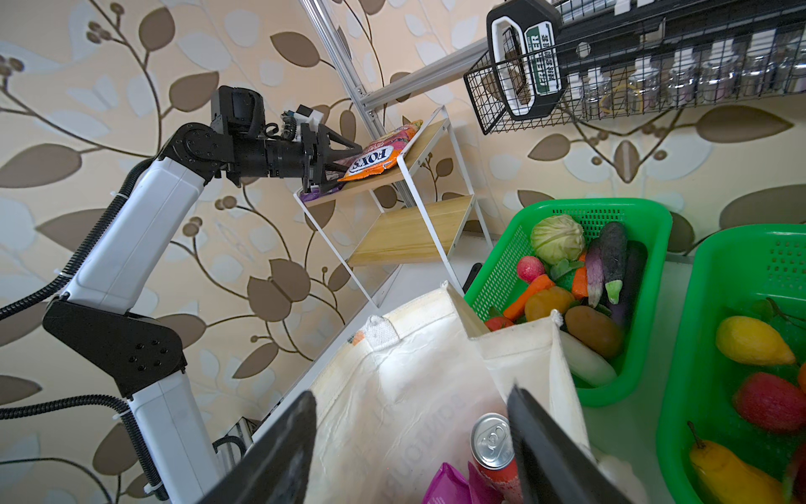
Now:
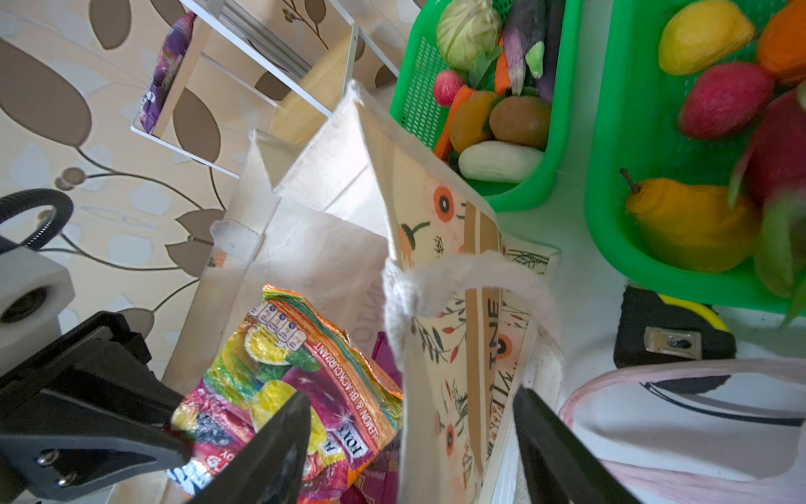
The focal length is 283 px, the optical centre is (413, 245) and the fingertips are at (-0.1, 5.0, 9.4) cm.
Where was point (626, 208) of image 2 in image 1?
[690, 457]
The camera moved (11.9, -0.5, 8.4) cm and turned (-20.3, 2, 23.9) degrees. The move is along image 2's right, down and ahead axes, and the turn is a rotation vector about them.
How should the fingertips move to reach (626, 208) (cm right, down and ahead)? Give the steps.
In image 1: (690, 457)
Lens distortion: small
Corrected for the turn = (690, 457) rotated by (20.3, -2, -23.9) degrees = (678, 224)
Parallax in x = 678 - 626 = 52 px
Pixels from centre = 678 - 413 = 265 px
Depth = (focal length × move right - pixels from centre × move ahead) / parallax = (283 × 11.9 - 265 × 8.4) / 52 = (3367.7 - 2226) / 52 = 1141.7 / 52 = 22.0 cm
Right of the camera ≈ 16.6 cm
Down from the camera ≈ -2.7 cm
From the fingertips = (right, down, depth) - fingertips = (16.6, -2.7, 22.0) - (-0.1, 5.0, 9.4) = (16.7, -7.7, 12.6) cm
Is that point where the fingertips would close? no
